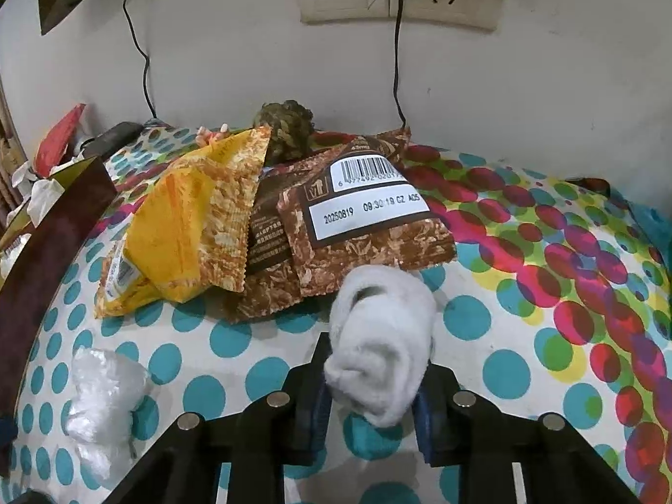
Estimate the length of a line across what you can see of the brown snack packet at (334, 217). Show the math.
Actual size: about 5.9 cm
Endpoints: (285, 231), (419, 195)
Size in the image = sqrt((419 - 285)^2 + (231 - 195)^2) = 139 px
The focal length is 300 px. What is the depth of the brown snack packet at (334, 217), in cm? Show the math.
Distance from the camera = focal length * actual size / size in the image = 300 * 5.9 / 139 = 12.7 cm
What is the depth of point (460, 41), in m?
0.18
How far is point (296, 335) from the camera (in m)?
0.14
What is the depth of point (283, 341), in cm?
13.7
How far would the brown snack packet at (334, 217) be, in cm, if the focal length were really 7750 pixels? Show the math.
Distance from the camera = focal length * actual size / size in the image = 7750 * 5.9 / 139 = 329.0 cm
